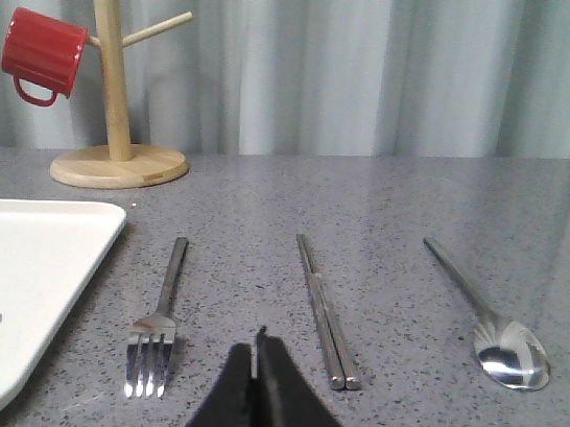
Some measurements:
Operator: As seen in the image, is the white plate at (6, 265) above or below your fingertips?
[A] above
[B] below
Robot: A
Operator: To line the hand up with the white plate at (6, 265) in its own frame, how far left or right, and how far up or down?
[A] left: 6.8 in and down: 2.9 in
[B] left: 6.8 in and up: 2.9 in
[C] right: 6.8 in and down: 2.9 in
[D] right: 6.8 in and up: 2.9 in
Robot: A
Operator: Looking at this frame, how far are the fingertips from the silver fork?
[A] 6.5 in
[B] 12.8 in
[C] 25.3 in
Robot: A
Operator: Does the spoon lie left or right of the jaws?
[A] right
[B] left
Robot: A
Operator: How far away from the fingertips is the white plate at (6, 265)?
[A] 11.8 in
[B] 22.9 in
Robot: A
